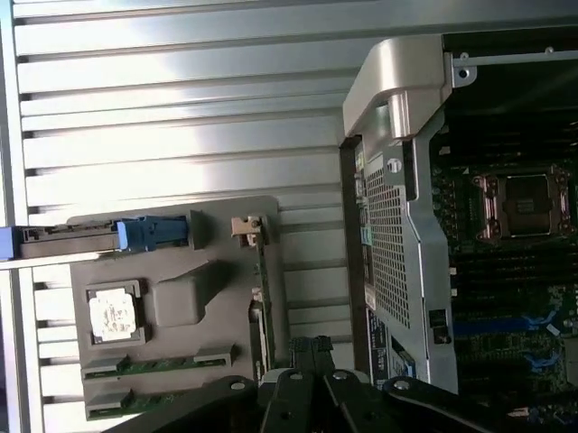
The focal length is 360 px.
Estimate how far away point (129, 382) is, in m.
0.360
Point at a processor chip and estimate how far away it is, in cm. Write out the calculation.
Position in the image: (113, 316)
Endpoints: (110, 290), (115, 340)
Size in the image = sqrt((115 - 110)^2 + (340 - 290)^2) = 50 px
True size ≈ 5.0 cm
Depth = focal length * true size / size in the image = 360 * 5.0 / 50 = 36.0 cm
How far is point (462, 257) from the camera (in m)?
0.351
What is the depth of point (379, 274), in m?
0.294
